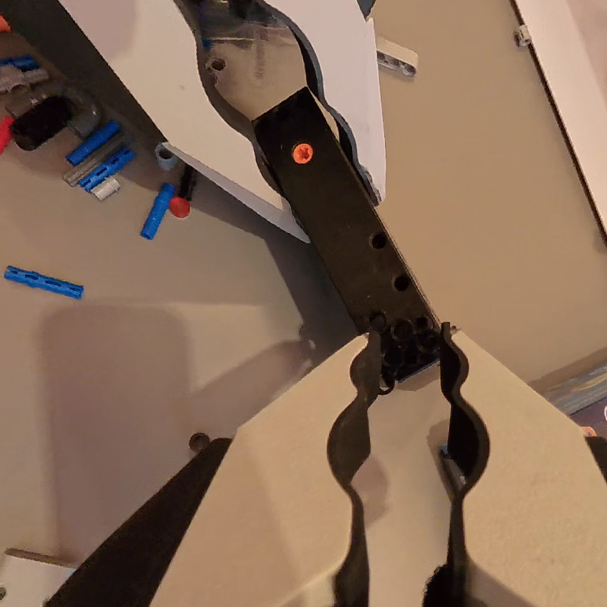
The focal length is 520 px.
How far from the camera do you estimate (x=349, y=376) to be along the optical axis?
0.362 feet

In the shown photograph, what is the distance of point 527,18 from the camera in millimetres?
301

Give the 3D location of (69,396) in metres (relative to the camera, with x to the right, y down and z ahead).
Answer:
(-0.082, 0.037, 0.209)

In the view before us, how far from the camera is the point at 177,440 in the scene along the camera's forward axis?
0.683 feet

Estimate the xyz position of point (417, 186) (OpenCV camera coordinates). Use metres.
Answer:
(0.059, -0.055, 0.261)

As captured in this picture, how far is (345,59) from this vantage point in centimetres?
17.5

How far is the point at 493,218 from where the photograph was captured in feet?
0.860

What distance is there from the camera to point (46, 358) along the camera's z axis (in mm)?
212

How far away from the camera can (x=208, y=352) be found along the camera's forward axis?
221mm

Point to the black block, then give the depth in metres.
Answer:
[340, 224], 0.181 metres

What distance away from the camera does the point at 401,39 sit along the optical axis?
0.285 m

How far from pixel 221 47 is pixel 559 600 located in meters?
0.263
